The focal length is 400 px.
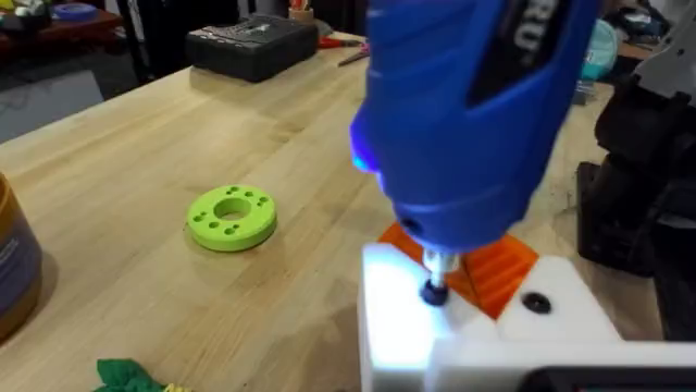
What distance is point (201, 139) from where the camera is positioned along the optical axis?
0.552 m

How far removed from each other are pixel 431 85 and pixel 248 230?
0.311 m

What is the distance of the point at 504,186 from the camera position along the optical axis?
0.368 ft

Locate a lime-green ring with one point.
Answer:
(232,216)

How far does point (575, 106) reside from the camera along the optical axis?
2.361 feet

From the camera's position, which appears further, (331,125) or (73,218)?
(331,125)

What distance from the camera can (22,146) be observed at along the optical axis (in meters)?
0.514

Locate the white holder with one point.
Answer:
[436,326]

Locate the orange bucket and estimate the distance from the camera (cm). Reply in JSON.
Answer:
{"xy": [16, 267], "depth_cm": 29.1}

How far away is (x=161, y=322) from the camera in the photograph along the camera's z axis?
322mm

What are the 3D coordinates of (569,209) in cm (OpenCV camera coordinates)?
(26.7, 1.1, 47.2)

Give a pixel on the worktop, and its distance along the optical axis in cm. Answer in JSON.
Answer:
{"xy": [163, 142], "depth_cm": 54.4}

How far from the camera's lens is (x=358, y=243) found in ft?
1.333

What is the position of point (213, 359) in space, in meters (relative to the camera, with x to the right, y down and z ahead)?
(-0.099, 0.120, 0.299)

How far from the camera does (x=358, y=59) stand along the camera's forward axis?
33.72 inches

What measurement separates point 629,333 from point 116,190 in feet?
1.747

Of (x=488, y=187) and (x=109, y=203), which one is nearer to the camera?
(x=488, y=187)

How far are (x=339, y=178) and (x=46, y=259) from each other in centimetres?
31.2

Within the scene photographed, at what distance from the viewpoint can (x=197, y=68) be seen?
2.506 ft

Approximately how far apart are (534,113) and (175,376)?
0.966ft

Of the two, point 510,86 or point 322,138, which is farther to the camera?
point 322,138

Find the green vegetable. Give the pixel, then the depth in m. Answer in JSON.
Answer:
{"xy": [124, 375], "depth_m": 0.259}
